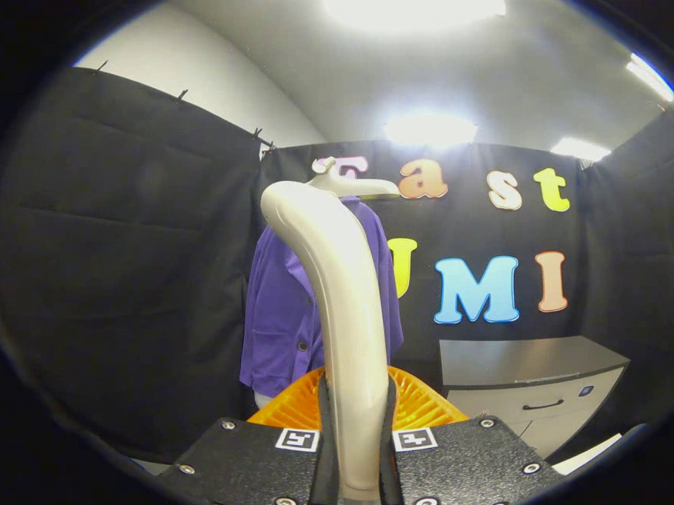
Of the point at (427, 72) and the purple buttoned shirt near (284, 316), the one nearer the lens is the purple buttoned shirt near (284, 316).
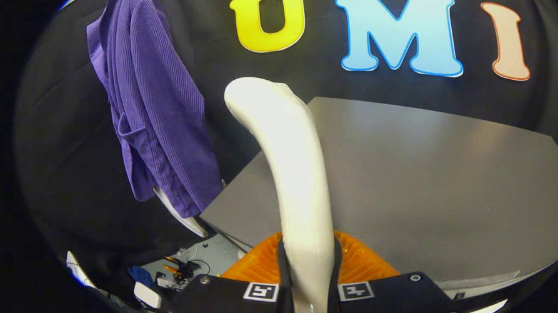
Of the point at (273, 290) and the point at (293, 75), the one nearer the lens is the point at (273, 290).
